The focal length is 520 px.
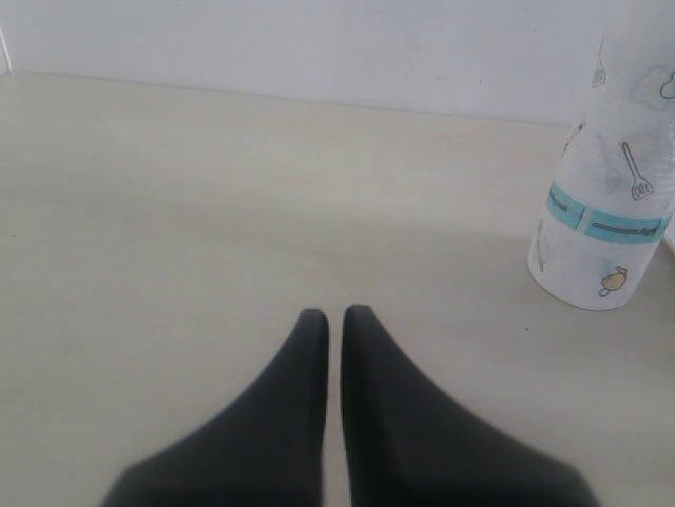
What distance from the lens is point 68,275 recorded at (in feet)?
1.243

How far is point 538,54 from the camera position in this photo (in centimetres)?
61.3

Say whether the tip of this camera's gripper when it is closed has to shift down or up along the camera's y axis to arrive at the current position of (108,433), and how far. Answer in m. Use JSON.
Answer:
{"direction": "down", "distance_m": 0.077}

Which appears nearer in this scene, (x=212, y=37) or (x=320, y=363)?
(x=320, y=363)

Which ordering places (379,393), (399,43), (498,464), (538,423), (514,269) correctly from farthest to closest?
1. (399,43)
2. (514,269)
3. (538,423)
4. (379,393)
5. (498,464)

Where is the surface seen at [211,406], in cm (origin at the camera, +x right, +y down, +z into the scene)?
(-7.1, 10.1, 29.9)

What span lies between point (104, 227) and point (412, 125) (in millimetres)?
376

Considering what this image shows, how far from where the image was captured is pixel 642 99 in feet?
1.006

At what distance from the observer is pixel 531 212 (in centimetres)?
49.3

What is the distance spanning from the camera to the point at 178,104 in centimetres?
63.9

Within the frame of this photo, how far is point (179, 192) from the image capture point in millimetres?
477

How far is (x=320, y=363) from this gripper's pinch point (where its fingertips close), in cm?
3.0

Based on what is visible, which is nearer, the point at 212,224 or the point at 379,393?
the point at 379,393

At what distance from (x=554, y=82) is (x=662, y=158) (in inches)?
13.62

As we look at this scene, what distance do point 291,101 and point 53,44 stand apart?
1.007 ft

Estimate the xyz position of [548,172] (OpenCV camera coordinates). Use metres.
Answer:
(0.230, -0.061, 0.562)

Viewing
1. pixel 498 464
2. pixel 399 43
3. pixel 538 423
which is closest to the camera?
pixel 498 464

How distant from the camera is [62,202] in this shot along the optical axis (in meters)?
0.452

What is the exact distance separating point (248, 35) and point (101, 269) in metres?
0.366

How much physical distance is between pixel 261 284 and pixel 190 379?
9.3cm

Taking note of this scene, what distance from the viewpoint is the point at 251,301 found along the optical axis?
14.56 inches

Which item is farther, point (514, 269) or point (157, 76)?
point (157, 76)

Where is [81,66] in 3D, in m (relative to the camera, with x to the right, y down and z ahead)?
(-0.326, -0.210, 0.674)

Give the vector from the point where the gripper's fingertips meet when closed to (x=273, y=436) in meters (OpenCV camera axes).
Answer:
(-0.009, -0.006, -0.054)

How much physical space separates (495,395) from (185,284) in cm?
22.4

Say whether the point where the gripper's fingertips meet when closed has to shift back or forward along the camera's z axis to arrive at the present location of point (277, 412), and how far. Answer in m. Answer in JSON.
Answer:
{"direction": "back", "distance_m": 0.047}

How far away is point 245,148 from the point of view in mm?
557
